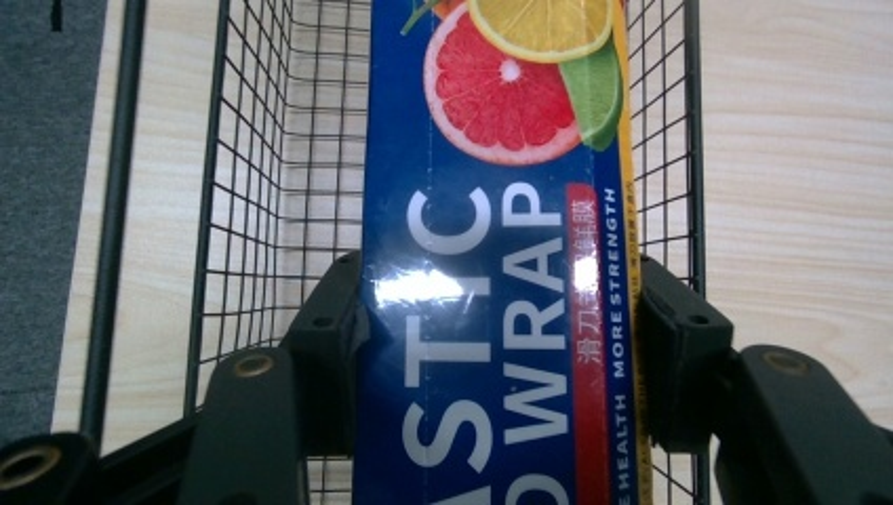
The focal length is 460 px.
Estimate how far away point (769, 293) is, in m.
0.225
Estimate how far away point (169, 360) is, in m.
0.192
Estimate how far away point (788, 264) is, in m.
0.227
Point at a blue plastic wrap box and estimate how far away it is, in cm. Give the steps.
Pixel: (495, 264)
Opposite edges: (363, 252), (637, 252)
Apparent size = 637 − 363 = 274 px
True size ≈ 4.2 cm
Depth = focal length × true size ÷ apparent size = 460 × 4.2 ÷ 274 = 7.1 cm
